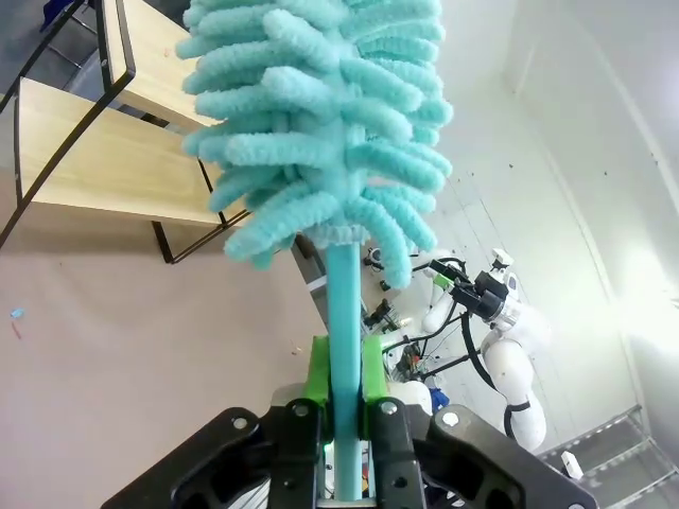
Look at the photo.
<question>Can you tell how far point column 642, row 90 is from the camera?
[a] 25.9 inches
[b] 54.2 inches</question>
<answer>b</answer>
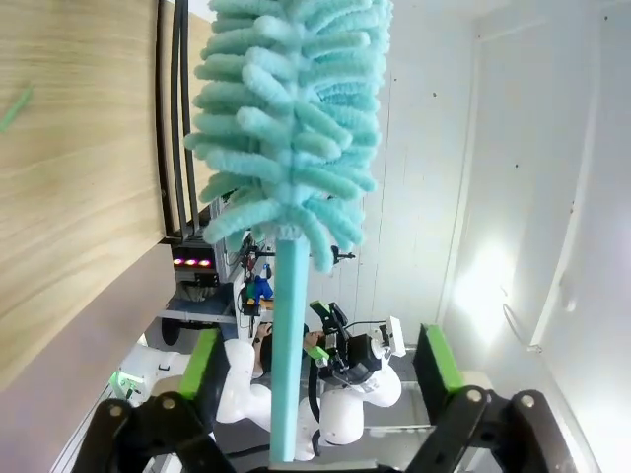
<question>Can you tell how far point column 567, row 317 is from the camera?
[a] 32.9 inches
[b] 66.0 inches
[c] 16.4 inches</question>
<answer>b</answer>
